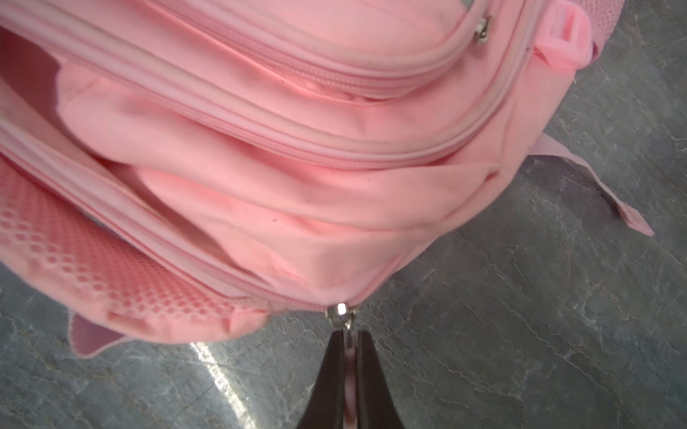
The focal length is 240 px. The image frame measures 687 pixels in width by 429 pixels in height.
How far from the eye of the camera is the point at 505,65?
115 mm

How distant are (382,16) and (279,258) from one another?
0.08m

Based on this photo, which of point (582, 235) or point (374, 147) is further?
point (582, 235)

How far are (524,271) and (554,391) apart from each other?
0.07m

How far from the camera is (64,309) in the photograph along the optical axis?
0.411 ft

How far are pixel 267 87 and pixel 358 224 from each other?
5.1 centimetres

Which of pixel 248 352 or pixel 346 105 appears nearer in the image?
pixel 346 105

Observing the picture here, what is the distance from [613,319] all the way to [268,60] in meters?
0.26

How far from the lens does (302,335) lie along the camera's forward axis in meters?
0.14

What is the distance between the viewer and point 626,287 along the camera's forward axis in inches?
6.76

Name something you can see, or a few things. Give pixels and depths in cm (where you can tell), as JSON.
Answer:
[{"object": "backpack", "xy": [297, 186], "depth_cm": 7.8}, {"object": "silver slider", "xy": [338, 312]}]

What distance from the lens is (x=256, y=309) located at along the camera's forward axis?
0.285 ft

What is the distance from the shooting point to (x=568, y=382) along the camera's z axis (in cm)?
15.8

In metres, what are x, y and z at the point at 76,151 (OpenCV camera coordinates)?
(-0.080, -0.016, 0.071)

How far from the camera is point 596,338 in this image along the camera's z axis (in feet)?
0.54

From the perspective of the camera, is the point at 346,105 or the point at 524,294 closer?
the point at 346,105

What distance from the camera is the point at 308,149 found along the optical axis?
0.08 meters

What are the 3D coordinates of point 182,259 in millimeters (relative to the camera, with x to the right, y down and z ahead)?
(-52, 14, 77)
